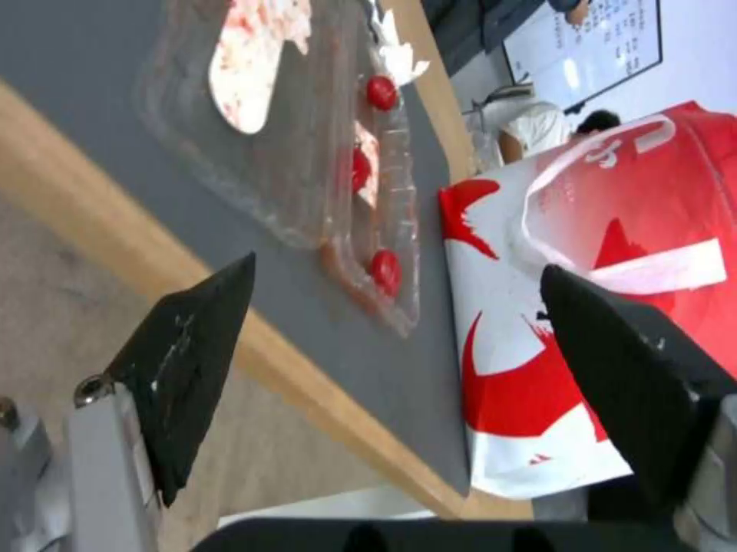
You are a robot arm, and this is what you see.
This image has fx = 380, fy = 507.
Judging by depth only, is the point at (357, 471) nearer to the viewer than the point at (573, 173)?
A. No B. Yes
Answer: A.
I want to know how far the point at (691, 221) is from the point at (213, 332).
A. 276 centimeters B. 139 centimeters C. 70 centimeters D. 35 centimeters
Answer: D.
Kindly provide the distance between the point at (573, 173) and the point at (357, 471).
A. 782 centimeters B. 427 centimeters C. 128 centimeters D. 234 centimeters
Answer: C.
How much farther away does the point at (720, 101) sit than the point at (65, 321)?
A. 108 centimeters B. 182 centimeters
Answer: B.
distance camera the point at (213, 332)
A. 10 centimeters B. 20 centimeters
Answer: A.
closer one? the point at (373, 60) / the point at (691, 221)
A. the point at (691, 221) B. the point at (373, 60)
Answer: A.
